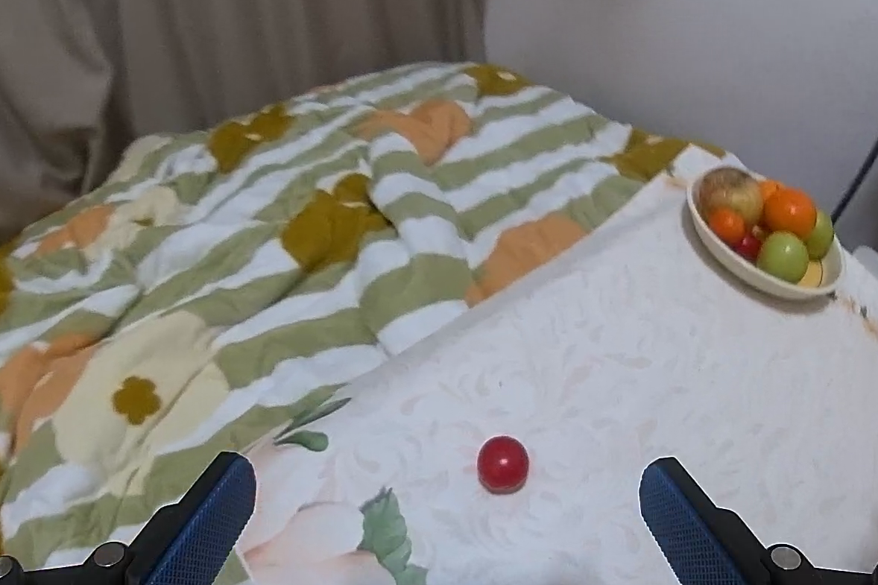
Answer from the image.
Width of the small red fruit located at (504, 463) greater than 0.8 inches? -> yep
Between the green-striped flowered quilt located at (156, 287) and the small red fruit located at (504, 463), what's closest to the camera? -> Looks like the small red fruit.
Which is further off, the white flowered tablecloth located at (639, 408) or the cream bowl located at (705, 233)? -> Probably the cream bowl.
